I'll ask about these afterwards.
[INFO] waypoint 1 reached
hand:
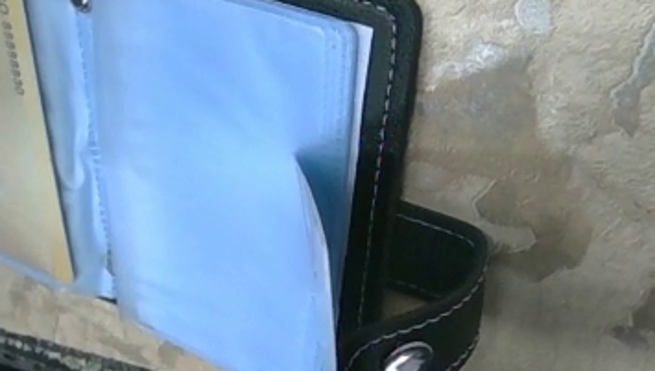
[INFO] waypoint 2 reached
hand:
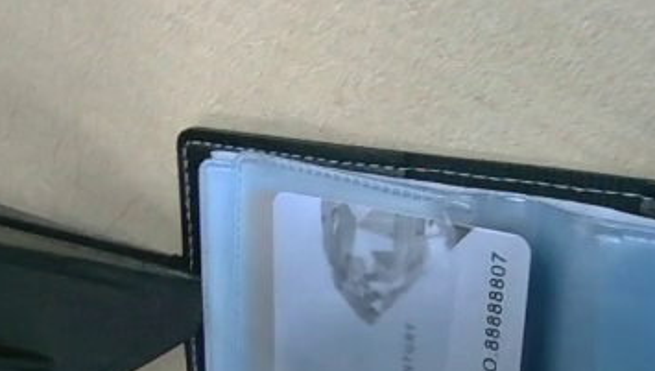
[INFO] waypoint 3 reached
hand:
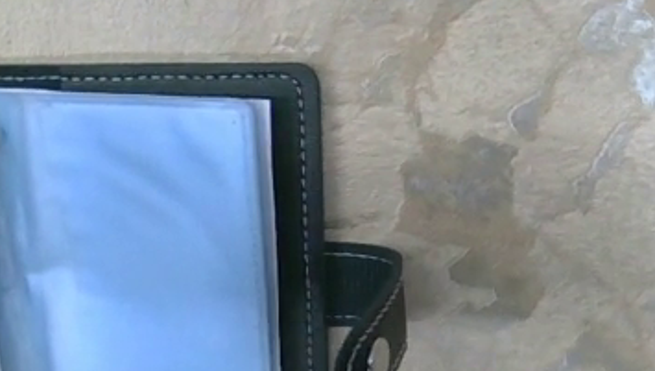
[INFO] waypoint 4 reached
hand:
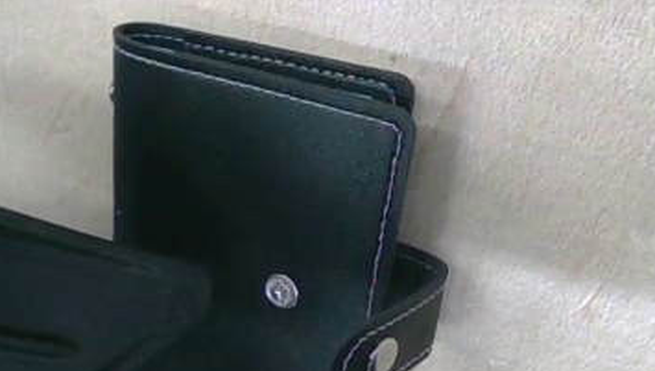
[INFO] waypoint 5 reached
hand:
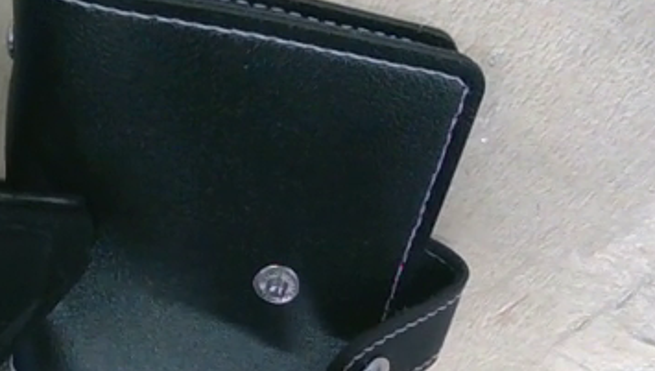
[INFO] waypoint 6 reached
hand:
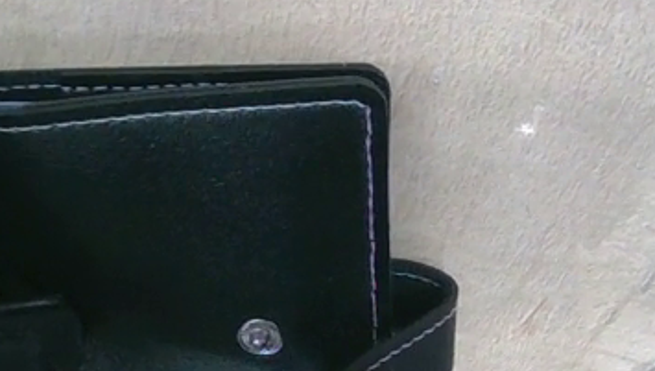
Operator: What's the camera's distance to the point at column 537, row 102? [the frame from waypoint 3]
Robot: 17.1 cm
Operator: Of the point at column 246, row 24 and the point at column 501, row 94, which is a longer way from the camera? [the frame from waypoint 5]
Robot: The point at column 501, row 94
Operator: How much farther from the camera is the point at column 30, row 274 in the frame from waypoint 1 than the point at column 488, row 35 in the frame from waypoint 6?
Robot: 8.5 cm
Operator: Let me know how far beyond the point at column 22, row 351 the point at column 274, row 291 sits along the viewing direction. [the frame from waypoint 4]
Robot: 3.4 cm
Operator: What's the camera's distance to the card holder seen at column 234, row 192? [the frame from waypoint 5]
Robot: 14.2 cm
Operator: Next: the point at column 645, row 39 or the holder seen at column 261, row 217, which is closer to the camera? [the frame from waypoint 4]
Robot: The point at column 645, row 39
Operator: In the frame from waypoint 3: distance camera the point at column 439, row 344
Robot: 19.1 cm
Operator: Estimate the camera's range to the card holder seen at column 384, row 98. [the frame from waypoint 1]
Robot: 14.8 cm
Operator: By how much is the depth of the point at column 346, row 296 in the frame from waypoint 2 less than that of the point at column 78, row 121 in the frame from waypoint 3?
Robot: 2.6 cm
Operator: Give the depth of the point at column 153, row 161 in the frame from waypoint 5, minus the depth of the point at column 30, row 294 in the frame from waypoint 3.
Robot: -5.7 cm
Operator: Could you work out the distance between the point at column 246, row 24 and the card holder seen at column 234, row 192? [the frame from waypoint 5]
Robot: 3.0 cm
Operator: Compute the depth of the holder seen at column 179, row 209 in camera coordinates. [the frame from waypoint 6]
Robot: 14.2 cm
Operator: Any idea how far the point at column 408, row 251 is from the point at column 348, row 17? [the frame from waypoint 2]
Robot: 4.8 cm
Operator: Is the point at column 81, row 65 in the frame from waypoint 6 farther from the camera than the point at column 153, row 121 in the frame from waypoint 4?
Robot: No
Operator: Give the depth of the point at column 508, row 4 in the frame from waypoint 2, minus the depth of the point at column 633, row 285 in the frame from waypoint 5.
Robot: -3.4 cm
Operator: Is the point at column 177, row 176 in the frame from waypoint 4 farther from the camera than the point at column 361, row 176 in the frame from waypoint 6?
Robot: Yes
